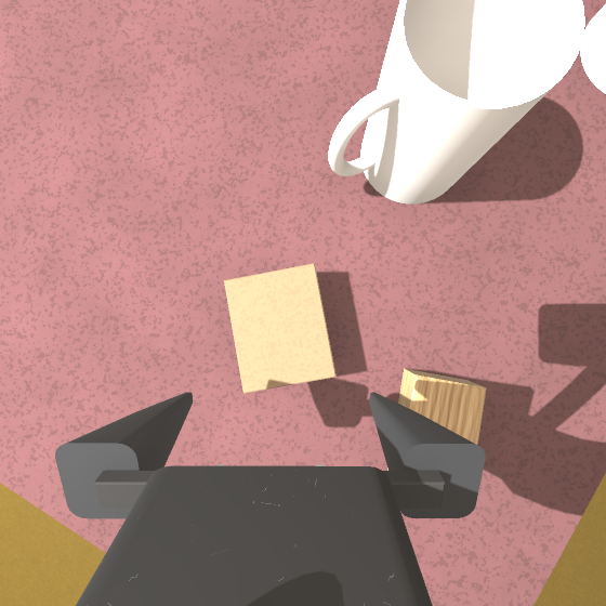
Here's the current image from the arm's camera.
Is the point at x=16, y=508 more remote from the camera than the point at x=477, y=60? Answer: Yes
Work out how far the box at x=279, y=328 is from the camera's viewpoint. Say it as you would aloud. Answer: Two hundred thirteen millimetres
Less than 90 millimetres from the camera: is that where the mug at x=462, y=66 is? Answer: No
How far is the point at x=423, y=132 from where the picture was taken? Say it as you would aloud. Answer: One hundred sixty-six millimetres
